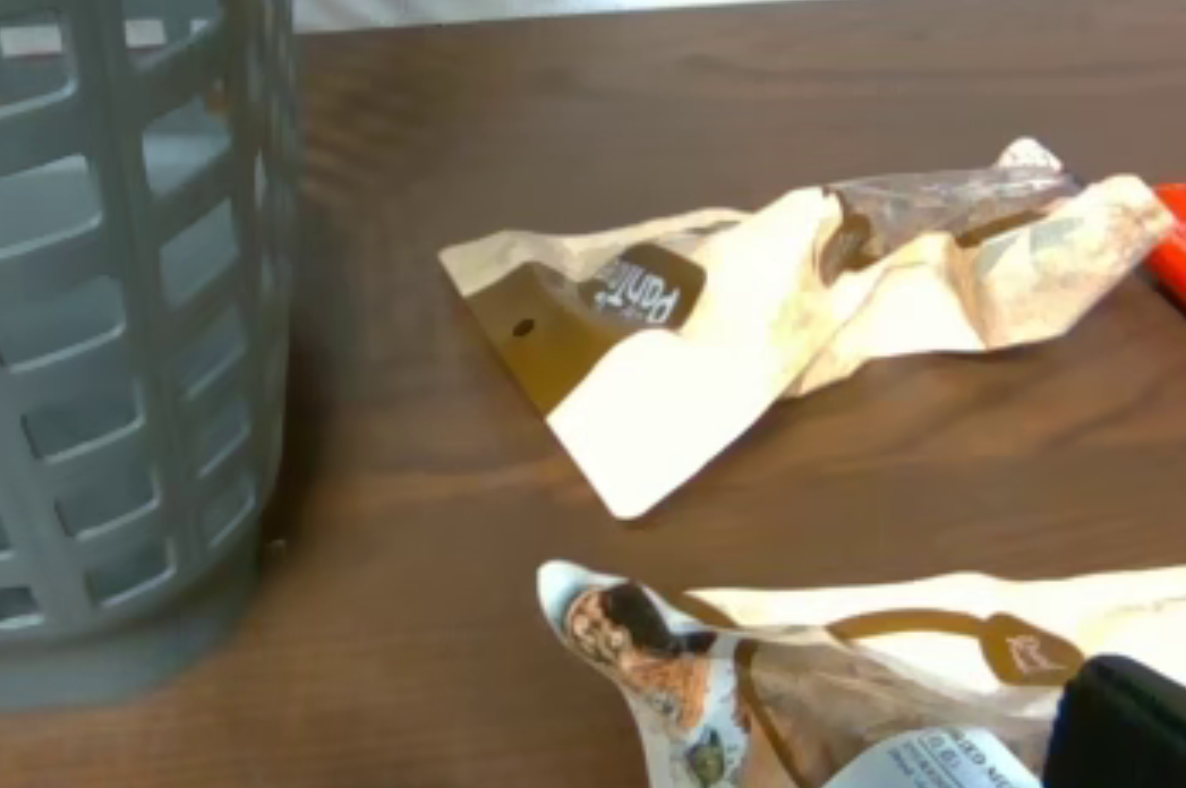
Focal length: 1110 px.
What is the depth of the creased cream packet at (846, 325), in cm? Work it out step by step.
Physical span ≈ 17.8 cm
Opposite edges: (521, 383), (1123, 276)
Apparent span = √((1123 − 521)² + (383 − 276)²) = 611 px
Distance = focal length × physical span ÷ apparent span = 1110 × 17.8 ÷ 611 = 32.3 cm
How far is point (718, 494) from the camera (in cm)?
30.8
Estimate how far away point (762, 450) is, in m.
0.322
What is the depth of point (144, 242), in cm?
18.0
